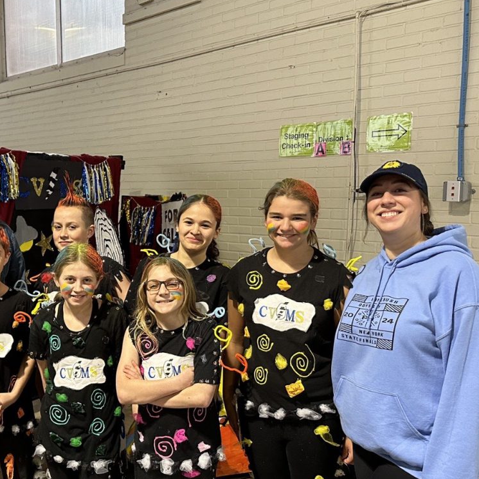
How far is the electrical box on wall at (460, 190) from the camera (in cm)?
308.4
